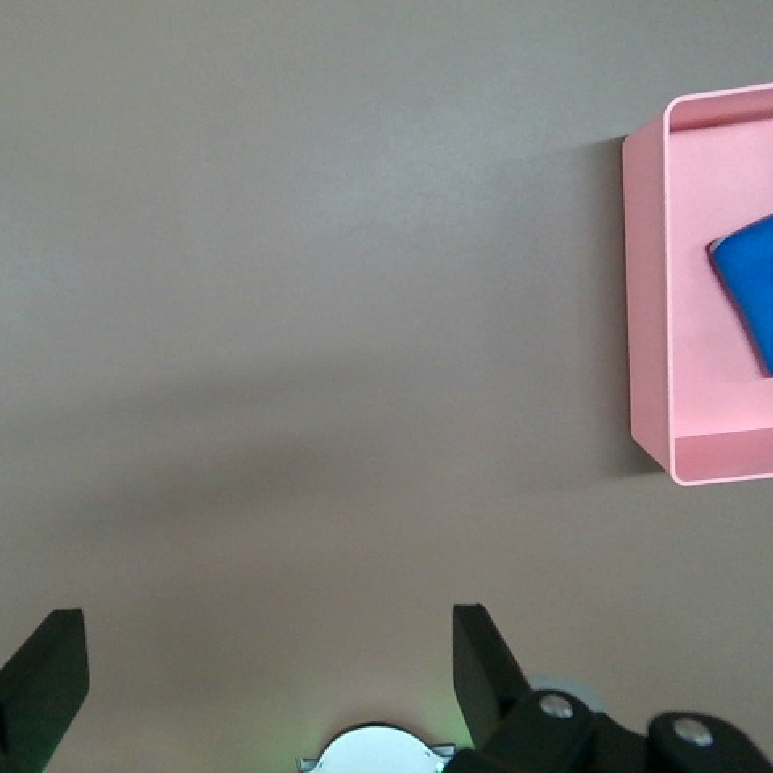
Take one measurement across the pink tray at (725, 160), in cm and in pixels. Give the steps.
True size ~ 32.3 cm
Opposite edges: (723, 92), (723, 480)
Size in the image = 480 - 92 = 388 px
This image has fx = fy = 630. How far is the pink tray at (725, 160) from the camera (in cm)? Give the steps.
Distance = focal length * true size / size in the image = 630 * 32.3 / 388 = 52.4 cm
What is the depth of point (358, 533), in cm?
67.5
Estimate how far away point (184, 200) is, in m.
0.612
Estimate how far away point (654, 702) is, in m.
0.694
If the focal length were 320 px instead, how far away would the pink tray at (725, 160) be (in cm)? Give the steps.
Distance = focal length * true size / size in the image = 320 * 32.3 / 388 = 26.6 cm
